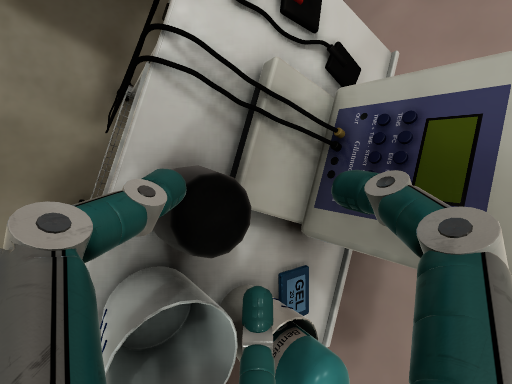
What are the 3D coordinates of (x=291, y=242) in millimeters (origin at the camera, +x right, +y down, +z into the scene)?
(47, 67, 342)

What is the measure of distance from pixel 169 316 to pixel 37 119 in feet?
3.182

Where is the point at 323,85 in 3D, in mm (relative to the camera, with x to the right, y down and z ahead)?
(92, -145, 352)

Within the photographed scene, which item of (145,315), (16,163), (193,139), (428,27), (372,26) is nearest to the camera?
(145,315)

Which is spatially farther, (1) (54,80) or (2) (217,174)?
(1) (54,80)

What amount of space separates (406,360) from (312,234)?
0.932ft

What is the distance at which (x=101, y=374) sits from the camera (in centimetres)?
5.0

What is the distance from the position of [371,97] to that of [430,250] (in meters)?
0.258

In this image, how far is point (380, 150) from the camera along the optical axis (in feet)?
0.847

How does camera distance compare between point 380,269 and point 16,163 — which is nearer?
point 380,269

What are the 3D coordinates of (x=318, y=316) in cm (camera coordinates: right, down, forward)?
(9.2, 18.4, 38.1)

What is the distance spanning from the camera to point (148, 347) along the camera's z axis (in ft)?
0.819

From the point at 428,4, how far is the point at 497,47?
19.9cm

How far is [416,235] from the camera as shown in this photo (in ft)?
0.247

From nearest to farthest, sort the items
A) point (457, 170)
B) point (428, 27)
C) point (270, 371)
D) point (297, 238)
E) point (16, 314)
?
1. point (16, 314)
2. point (270, 371)
3. point (457, 170)
4. point (297, 238)
5. point (428, 27)

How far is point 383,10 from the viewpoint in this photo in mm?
624

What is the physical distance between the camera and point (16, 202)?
0.860 m

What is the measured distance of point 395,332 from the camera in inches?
16.36

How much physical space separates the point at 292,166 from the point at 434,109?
0.141 metres

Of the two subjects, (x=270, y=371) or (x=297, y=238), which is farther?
(x=297, y=238)

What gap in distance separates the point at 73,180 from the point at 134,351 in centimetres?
91.0

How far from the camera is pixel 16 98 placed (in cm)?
84.1

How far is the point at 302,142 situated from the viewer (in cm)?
30.0
